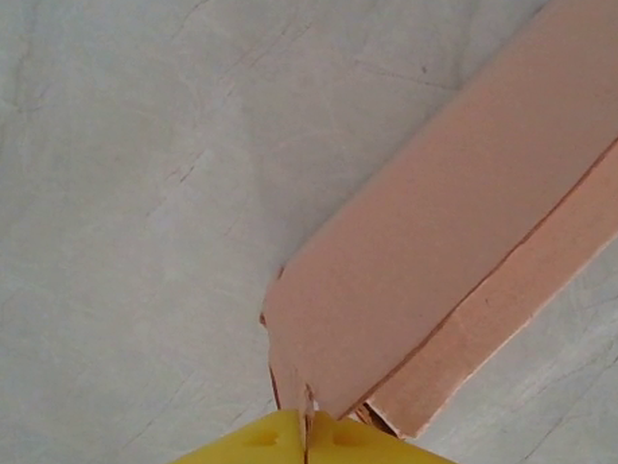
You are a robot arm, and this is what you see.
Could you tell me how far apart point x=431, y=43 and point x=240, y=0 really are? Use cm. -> 7.8
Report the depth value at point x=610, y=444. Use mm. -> 215
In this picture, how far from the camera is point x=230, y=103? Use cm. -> 21.1
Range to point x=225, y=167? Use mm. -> 211
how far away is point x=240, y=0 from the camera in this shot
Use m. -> 0.210
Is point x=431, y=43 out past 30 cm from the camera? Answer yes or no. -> No
